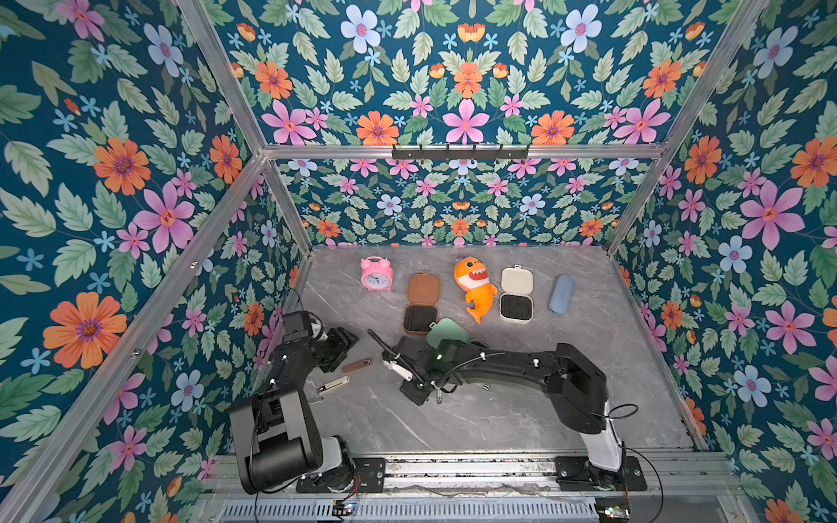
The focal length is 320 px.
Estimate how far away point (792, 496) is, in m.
0.632
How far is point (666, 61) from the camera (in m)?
0.783
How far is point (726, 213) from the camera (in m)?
0.771
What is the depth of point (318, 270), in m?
1.168
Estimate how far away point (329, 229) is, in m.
1.205
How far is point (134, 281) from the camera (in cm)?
58.7
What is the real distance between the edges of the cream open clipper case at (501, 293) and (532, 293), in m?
0.107
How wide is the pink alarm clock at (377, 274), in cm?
10.3
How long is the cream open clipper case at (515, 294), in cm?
23.0
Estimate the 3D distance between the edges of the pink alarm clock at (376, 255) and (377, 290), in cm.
13.1
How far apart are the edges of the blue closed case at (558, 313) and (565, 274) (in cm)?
16.2
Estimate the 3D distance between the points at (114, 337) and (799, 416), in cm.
127.2
